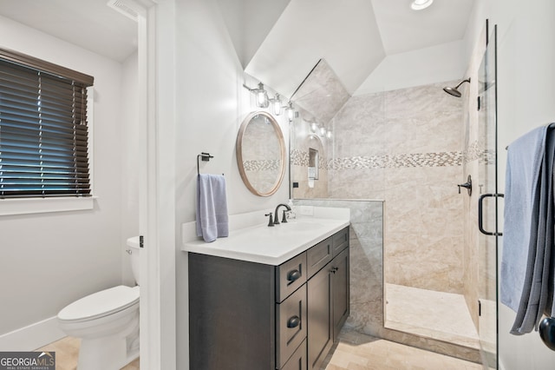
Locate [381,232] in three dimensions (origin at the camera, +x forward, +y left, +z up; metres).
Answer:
(2.15, -0.86, -0.39)

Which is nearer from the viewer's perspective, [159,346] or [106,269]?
[159,346]

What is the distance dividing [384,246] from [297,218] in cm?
81

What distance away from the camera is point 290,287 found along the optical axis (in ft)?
4.23

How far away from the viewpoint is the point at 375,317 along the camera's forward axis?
2.17 m

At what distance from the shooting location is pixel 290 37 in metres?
2.01

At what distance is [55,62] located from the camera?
6.93ft

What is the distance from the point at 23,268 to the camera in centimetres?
194

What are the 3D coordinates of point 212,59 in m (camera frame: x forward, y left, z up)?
(1.68, 0.42, 0.81)

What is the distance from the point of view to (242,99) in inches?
77.6

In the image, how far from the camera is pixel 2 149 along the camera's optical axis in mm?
1852

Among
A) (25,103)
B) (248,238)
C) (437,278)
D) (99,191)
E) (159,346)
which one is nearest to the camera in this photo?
(159,346)

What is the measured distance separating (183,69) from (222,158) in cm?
58

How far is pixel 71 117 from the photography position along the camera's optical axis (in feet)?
7.27

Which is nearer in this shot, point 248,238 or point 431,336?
point 248,238

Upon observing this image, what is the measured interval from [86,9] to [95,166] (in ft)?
4.04

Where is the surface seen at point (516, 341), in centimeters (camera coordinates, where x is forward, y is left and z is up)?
(117, -108, -71)

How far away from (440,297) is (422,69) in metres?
2.58

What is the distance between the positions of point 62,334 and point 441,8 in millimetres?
4335

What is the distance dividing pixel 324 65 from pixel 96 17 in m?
1.93

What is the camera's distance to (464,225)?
277 cm

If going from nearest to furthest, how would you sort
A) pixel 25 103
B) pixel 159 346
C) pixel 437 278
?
pixel 159 346
pixel 25 103
pixel 437 278
